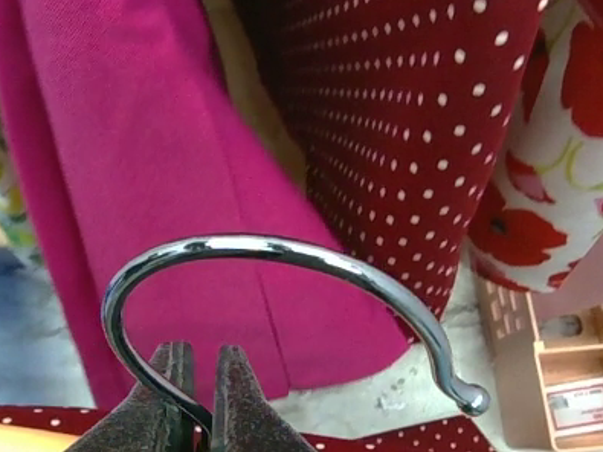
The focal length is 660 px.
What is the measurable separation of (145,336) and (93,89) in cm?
11.3

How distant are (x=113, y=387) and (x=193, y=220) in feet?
0.38

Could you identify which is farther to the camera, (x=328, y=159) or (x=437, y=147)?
(x=328, y=159)

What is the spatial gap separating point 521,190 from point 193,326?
160 millimetres

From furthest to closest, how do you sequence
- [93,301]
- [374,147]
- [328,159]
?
[328,159]
[374,147]
[93,301]

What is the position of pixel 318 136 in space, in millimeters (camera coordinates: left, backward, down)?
(-8, -369, -48)

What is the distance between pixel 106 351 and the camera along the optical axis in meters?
0.27

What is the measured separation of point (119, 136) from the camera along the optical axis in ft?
0.61

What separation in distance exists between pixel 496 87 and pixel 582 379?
37.4cm

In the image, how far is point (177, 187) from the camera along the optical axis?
200 mm

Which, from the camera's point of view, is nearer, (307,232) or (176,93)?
(176,93)

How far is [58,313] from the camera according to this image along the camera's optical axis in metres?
0.52

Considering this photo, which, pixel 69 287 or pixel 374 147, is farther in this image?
pixel 374 147

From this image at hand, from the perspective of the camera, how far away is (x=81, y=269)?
238 mm

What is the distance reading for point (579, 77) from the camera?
0.26m

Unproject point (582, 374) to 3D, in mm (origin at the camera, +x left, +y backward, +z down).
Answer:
(-207, -506, 111)

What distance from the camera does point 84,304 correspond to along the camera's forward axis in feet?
0.81

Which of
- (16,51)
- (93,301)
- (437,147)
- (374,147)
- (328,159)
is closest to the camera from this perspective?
(16,51)

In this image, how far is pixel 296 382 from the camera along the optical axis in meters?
0.29

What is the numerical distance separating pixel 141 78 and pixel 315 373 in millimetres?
164

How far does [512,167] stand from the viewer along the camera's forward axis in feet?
1.00

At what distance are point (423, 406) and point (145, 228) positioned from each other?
35.7cm

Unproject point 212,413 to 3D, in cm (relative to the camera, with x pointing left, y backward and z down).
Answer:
(1.4, -10.1, 2.9)
